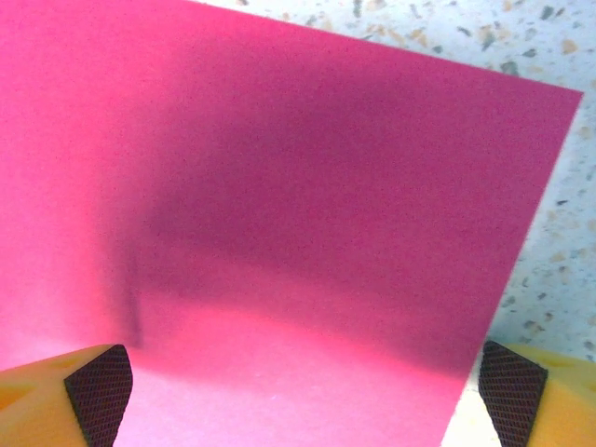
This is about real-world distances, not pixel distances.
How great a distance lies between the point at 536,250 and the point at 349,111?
0.055 m

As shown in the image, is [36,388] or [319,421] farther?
[319,421]

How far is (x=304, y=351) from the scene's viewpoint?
9.8 centimetres

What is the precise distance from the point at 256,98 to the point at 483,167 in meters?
0.055

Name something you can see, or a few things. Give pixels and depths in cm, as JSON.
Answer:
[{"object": "sheet", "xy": [326, 186], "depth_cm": 8.8}]

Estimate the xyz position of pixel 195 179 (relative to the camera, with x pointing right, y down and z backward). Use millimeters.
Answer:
(-26, -12, -91)

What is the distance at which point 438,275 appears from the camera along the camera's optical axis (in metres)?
0.090

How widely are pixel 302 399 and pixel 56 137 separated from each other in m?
0.095

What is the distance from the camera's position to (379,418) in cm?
10.1

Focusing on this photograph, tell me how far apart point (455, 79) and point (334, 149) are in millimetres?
30

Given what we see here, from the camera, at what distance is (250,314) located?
97 mm

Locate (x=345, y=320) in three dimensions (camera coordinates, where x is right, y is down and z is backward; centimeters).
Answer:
(1.2, 2.4, -9.5)

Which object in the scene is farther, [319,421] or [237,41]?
[319,421]

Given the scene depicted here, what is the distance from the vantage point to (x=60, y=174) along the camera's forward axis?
9.4cm

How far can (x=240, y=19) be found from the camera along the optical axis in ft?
0.267

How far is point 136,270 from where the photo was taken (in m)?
0.098

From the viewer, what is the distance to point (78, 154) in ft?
0.303
